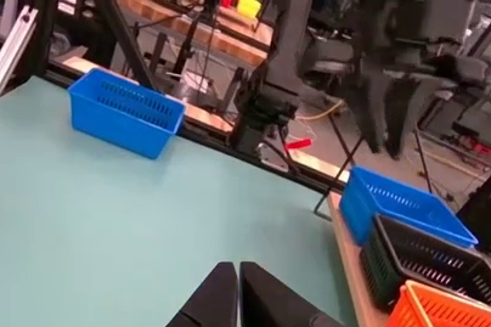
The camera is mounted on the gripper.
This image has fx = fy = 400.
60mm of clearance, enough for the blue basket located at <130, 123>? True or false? False.
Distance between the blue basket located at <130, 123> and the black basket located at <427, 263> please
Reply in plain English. The distance is about 413mm.
